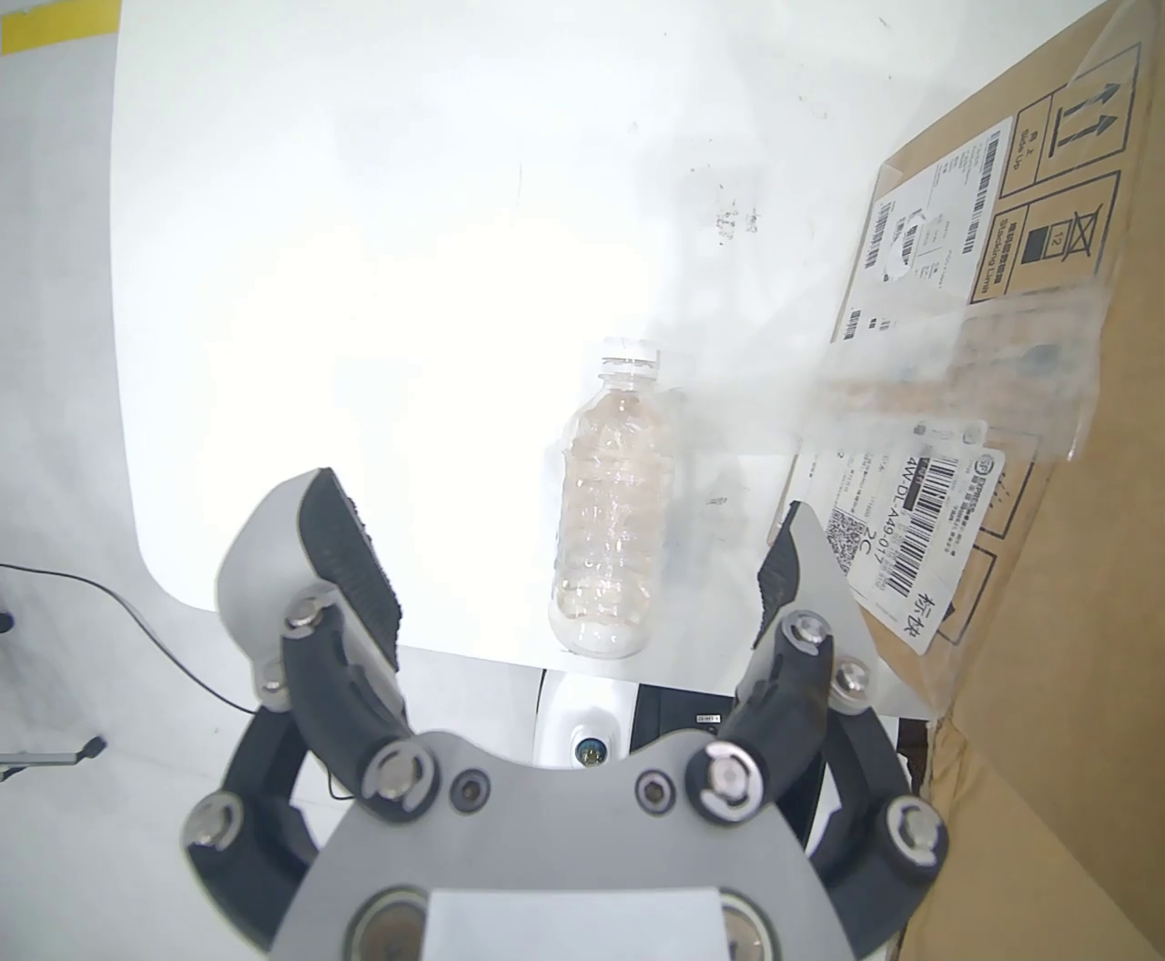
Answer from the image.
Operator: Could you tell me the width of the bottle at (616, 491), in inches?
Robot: 2.3 in
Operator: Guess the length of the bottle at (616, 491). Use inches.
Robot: 7.5 in
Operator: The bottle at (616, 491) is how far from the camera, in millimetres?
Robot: 228 mm
